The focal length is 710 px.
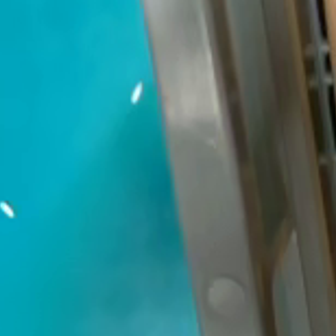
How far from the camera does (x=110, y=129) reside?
0.21 m

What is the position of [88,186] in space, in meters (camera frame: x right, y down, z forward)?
(-0.024, 0.006, 0.211)

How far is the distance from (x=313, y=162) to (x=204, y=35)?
0.192 feet

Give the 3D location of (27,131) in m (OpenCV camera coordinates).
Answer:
(-0.043, -0.011, 0.212)

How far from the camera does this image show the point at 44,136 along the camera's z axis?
8.31 inches

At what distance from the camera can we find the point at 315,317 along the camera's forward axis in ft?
0.47

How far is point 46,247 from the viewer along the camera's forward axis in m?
0.22

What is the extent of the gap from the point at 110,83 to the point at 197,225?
0.359ft

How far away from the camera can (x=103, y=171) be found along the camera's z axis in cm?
20.9

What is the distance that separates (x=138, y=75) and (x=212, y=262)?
0.353 ft

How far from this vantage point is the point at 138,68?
0.20 metres

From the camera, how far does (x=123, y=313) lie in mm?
218

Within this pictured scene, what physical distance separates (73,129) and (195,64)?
0.12 meters

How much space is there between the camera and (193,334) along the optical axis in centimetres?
21.4

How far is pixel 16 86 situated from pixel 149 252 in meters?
0.06

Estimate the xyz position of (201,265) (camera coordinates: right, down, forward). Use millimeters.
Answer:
(4, 14, 101)

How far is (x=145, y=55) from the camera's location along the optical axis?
0.650 ft

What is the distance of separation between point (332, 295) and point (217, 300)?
0.189ft
